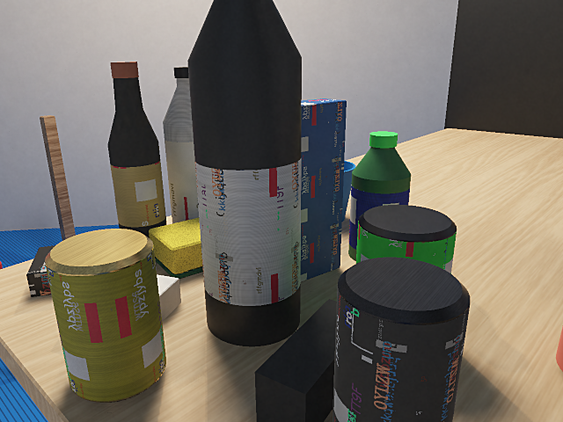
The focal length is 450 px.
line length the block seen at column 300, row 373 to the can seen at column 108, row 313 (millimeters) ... 132
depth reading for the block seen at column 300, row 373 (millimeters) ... 290
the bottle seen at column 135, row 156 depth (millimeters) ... 512
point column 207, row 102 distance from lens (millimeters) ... 323
